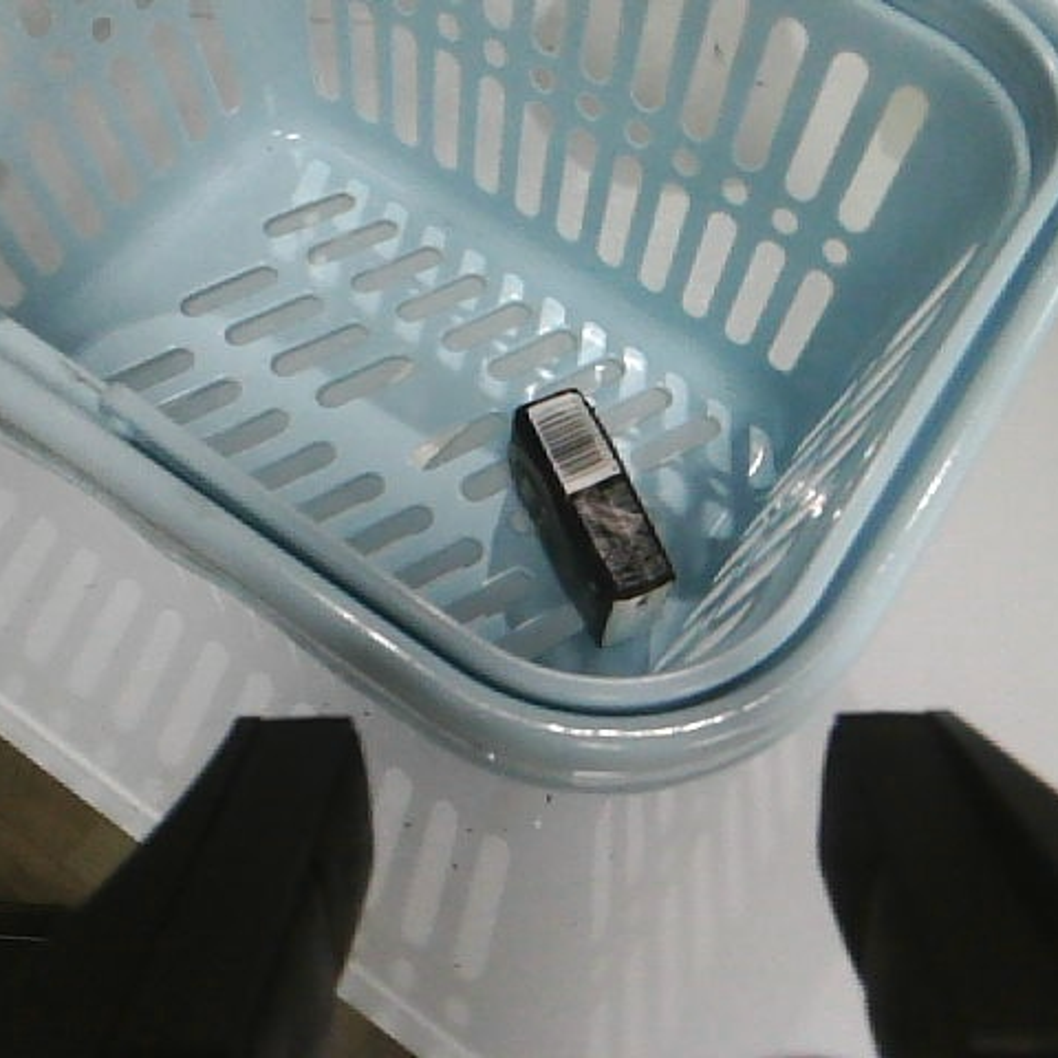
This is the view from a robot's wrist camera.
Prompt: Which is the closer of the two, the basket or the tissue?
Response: The basket

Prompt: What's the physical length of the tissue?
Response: 0.076 m

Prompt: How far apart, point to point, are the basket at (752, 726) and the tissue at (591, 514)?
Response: 0.154 m

